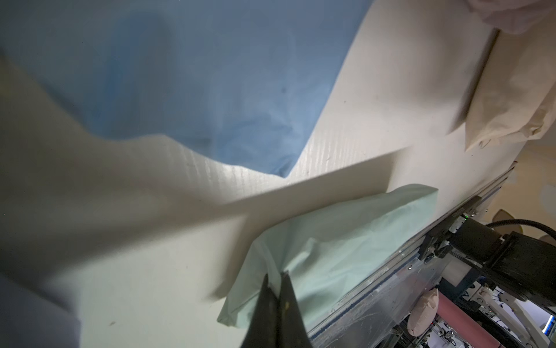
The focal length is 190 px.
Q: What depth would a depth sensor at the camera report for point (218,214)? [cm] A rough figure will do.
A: 11 centimetres or so.
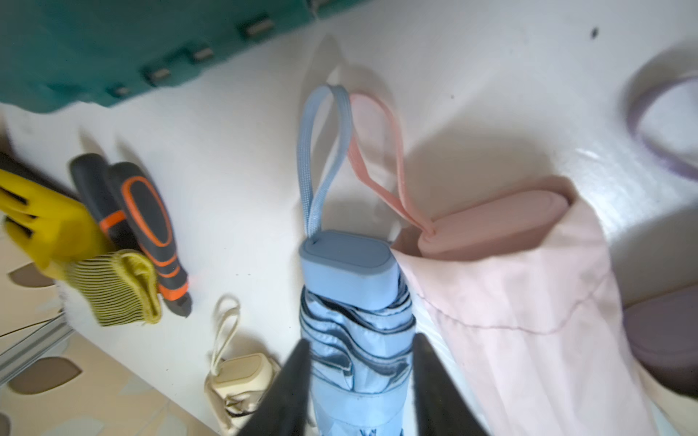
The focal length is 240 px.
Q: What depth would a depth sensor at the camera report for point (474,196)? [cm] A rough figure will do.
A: 11 centimetres or so.
